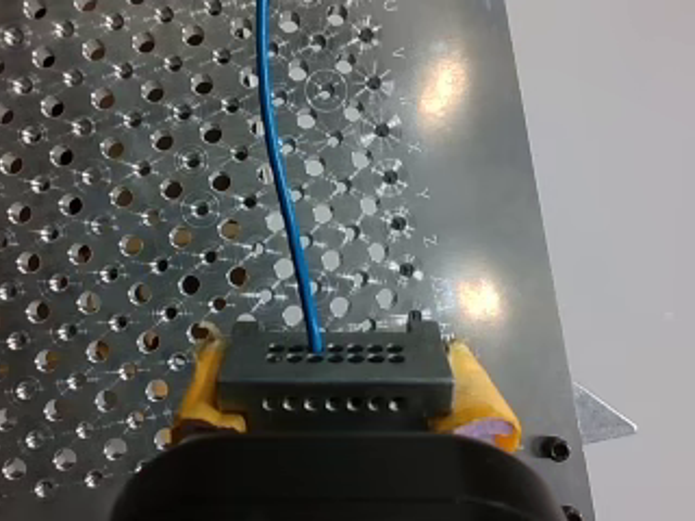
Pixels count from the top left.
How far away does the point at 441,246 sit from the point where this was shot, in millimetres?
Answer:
278 millimetres
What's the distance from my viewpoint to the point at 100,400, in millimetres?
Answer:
259 millimetres
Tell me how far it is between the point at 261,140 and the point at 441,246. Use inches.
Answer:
3.5 inches
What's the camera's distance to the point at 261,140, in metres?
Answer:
0.271 metres
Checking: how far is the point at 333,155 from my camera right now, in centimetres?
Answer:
27.4 centimetres
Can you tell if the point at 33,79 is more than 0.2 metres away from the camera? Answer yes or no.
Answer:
yes
